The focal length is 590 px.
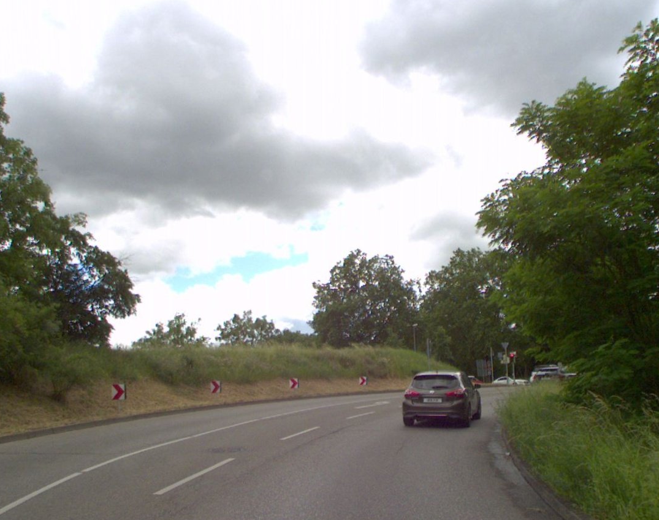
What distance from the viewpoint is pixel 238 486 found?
740 centimetres

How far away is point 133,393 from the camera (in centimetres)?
2285

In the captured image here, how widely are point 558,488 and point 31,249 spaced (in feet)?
87.5

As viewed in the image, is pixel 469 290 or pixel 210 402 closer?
pixel 210 402

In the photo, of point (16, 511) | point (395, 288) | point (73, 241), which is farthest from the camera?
point (395, 288)

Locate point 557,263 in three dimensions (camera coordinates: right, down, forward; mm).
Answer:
(3601, 89, 9674)

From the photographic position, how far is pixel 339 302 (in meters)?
72.1

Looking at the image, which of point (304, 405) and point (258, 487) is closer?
point (258, 487)

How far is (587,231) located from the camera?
7.94m

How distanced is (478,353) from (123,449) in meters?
72.0

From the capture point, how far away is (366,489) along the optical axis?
7194mm

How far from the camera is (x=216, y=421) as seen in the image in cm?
1723

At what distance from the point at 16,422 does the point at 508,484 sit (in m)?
13.3

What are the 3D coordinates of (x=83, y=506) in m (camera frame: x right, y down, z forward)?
(-2.74, 2.69, 6.16)

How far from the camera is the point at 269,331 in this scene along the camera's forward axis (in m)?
62.5

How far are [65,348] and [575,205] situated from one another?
19501 mm

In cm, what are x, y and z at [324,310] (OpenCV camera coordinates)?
(-70, 601, 6931)

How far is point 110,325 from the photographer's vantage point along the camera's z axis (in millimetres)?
25248

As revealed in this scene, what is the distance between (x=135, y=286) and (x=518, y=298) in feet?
67.4

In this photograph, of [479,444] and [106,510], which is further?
[479,444]

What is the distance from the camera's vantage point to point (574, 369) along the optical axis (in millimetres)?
8480

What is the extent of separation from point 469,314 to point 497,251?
7160 cm

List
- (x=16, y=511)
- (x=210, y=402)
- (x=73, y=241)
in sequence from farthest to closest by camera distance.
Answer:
(x=73, y=241) > (x=210, y=402) > (x=16, y=511)
